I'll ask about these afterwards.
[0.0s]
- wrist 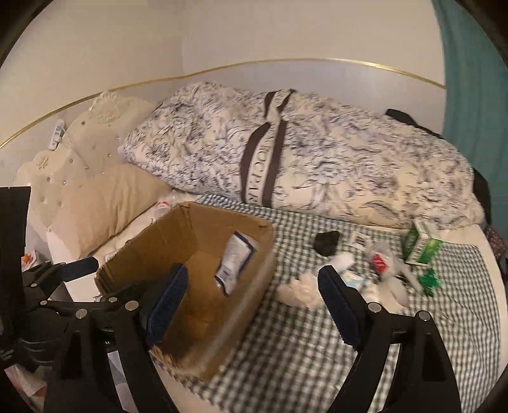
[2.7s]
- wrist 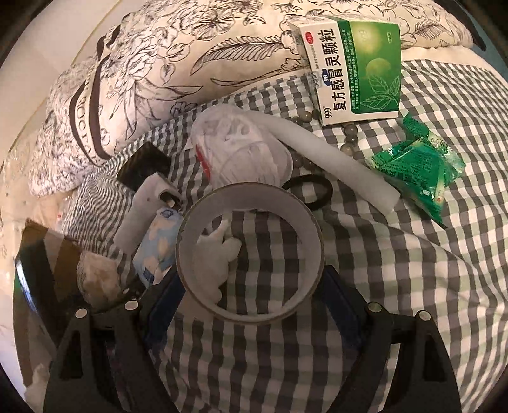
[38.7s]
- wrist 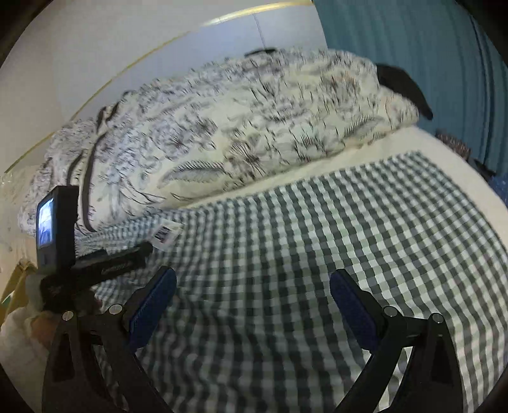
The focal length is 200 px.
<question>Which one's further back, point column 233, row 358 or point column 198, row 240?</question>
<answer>point column 198, row 240</answer>
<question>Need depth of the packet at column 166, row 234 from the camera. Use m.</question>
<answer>about 0.332 metres</answer>
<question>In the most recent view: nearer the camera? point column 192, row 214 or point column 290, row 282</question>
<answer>point column 290, row 282</answer>
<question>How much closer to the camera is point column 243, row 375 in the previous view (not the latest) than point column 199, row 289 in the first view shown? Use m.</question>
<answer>0.290 metres</answer>
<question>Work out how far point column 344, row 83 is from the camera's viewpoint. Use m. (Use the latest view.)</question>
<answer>about 0.360 metres</answer>
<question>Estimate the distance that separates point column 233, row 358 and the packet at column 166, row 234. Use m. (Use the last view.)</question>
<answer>about 0.252 metres</answer>
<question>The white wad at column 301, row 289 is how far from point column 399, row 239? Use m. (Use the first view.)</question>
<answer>about 0.362 metres</answer>
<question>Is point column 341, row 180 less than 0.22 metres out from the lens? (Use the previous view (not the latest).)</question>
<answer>yes</answer>
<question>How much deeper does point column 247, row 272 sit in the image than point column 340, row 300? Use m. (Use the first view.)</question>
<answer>about 0.181 metres</answer>
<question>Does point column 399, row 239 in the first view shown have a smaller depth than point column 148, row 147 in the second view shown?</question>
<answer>no</answer>
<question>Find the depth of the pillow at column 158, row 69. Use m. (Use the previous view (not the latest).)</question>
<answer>about 0.224 metres</answer>
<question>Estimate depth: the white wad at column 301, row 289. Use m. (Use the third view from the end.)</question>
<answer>about 0.342 metres</answer>
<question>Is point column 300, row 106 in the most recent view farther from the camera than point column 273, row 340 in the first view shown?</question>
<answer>yes</answer>
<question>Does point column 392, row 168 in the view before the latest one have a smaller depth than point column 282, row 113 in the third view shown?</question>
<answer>yes</answer>
